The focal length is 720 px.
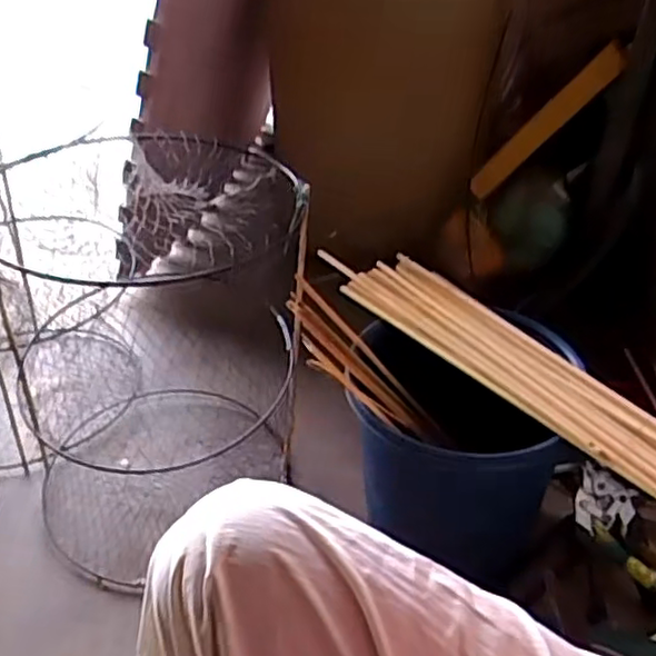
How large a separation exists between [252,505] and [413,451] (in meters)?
0.332

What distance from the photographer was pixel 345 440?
1028 millimetres

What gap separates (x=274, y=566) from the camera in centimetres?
37.9

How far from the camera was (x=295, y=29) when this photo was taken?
1434 mm

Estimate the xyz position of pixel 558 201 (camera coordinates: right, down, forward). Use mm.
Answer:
(352, -192, 1121)

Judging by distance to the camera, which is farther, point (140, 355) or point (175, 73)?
point (175, 73)

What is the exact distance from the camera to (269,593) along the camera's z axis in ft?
1.228

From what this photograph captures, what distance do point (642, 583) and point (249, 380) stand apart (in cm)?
59.1

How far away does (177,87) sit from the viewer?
151.2 cm

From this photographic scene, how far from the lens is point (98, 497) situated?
3.000ft

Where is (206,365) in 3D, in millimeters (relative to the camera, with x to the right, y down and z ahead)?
(-187, 57, 1102)

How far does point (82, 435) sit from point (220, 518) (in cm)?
72.4

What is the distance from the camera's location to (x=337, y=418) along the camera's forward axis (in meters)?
1.041

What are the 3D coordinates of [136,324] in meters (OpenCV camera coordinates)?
(-0.285, -0.006, 1.065)

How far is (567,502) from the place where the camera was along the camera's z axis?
931 mm

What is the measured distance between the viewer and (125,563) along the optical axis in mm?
857

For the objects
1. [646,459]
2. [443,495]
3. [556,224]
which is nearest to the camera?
[646,459]

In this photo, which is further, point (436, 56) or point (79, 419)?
point (436, 56)

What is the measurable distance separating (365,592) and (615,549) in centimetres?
56.7

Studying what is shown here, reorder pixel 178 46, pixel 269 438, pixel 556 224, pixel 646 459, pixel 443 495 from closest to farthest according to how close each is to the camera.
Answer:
pixel 646 459 → pixel 443 495 → pixel 269 438 → pixel 556 224 → pixel 178 46

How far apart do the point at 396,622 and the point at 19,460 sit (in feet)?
2.522

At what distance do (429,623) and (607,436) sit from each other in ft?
1.139

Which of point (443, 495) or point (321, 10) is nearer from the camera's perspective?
point (443, 495)
